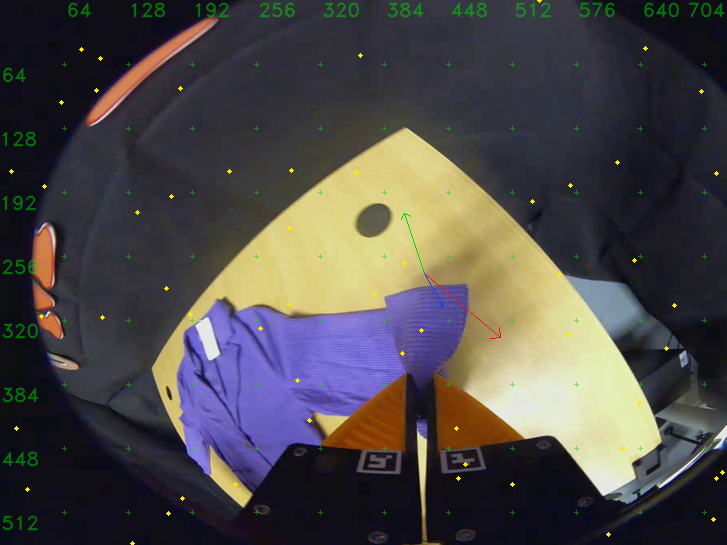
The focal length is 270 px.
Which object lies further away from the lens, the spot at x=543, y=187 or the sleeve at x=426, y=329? the spot at x=543, y=187
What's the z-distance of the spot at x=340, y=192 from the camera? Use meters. 0.398 m
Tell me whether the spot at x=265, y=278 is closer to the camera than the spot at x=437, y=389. nope
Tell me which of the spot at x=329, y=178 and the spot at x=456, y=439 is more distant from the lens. the spot at x=329, y=178
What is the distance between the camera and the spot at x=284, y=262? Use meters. 0.407 m
